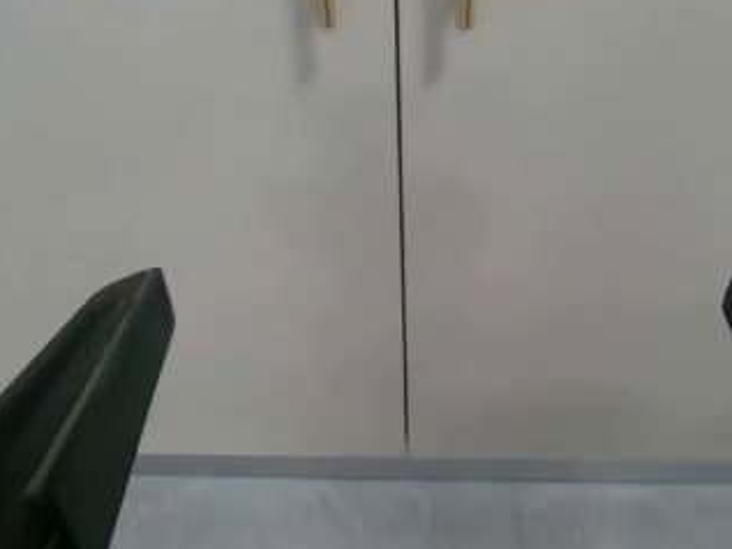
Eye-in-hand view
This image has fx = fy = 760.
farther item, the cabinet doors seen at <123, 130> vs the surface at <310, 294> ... the surface at <310, 294>
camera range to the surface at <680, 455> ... 69.9 centimeters
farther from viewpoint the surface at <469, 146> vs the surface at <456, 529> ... the surface at <456, 529>
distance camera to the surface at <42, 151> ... 52.9 centimeters
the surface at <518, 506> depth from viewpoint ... 79.2 centimeters
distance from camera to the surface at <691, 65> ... 46.1 centimeters
